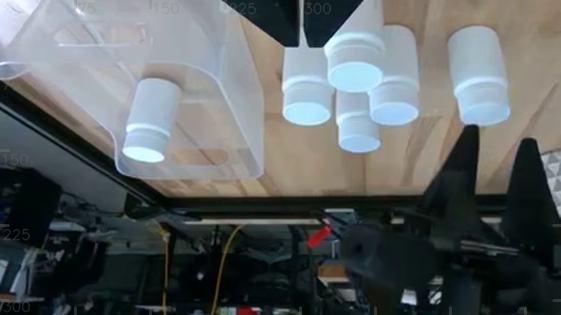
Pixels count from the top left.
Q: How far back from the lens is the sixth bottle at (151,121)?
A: 36.5 centimetres
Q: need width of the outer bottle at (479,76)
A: 4.0 centimetres
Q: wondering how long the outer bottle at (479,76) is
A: 7.8 centimetres
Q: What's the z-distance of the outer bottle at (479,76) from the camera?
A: 30.4 centimetres
